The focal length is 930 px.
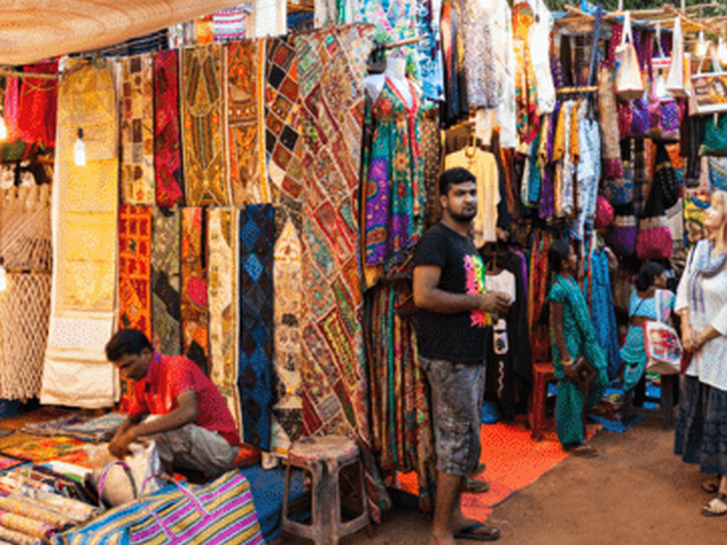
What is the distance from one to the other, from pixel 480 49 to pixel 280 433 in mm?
2744

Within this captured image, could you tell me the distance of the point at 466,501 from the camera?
18.3 ft

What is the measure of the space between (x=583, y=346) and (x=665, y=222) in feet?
7.47

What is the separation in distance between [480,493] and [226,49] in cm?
303

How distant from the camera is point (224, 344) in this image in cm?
540

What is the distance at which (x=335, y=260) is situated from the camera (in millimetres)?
4946

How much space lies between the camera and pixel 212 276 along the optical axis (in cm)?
544

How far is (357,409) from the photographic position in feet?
16.6

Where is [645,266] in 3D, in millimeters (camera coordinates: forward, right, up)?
(7337, 2259, 55)

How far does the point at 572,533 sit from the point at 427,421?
99 centimetres

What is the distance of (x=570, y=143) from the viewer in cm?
681

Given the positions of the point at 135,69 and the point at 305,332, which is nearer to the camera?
the point at 305,332

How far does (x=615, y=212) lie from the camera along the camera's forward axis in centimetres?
785

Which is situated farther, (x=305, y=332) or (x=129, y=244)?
(x=129, y=244)

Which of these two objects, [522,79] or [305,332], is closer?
[305,332]

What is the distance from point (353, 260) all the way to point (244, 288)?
2.35ft

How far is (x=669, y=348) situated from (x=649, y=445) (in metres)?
0.99

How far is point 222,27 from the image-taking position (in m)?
6.36

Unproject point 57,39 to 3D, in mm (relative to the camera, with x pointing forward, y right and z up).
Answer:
(5328, -1721, 1331)

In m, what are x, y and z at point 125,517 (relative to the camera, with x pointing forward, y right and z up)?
(3.91, -0.94, -0.97)

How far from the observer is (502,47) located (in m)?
6.11
